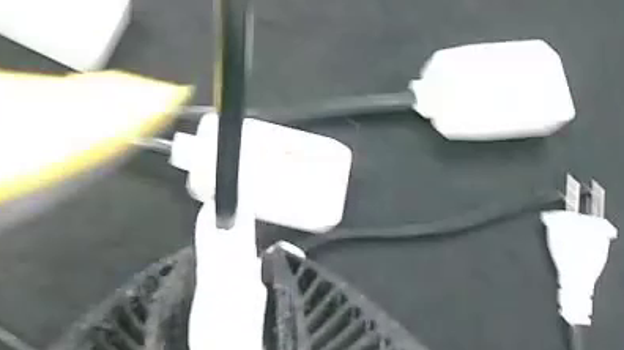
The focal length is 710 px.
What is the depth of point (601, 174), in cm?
28.7
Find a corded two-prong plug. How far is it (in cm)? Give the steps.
Location: (580, 234)
Edge pixels: (570, 175), (593, 297)
Apparent size = sqrt((593 - 570)^2 + (297 - 175)^2) = 124 px
Actual size ≈ 4.8 cm
Distance = focal length * actual size / apparent size = 710 * 4.8 / 124 = 27.5 cm
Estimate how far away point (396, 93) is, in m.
0.279
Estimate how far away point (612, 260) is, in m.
0.279
